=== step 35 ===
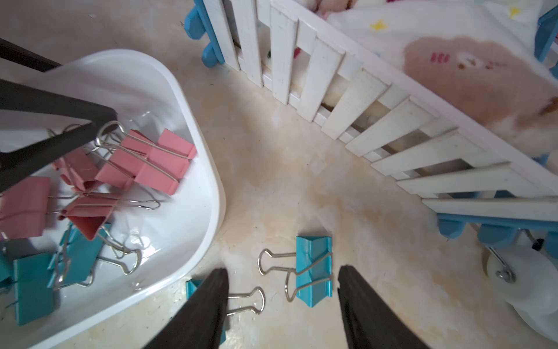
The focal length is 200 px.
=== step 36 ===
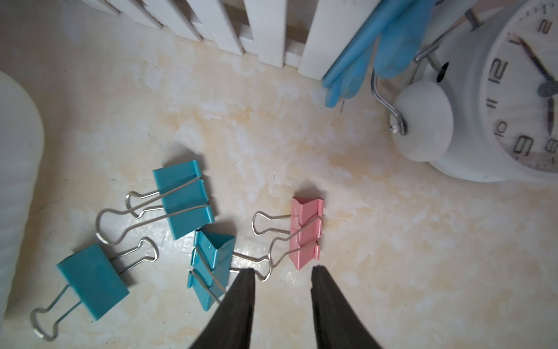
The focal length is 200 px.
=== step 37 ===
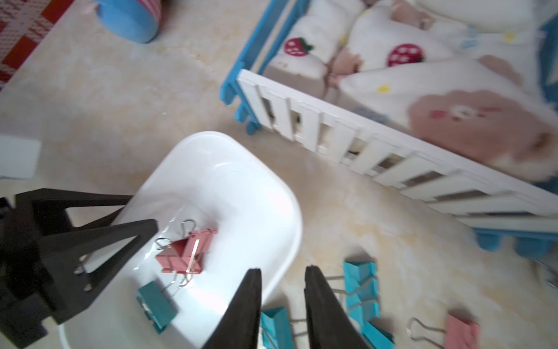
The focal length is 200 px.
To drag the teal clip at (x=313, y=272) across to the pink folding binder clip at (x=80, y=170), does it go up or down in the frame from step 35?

up

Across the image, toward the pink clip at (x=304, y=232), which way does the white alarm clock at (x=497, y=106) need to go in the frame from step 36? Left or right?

left

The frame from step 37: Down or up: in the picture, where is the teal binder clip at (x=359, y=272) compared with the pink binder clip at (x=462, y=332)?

up

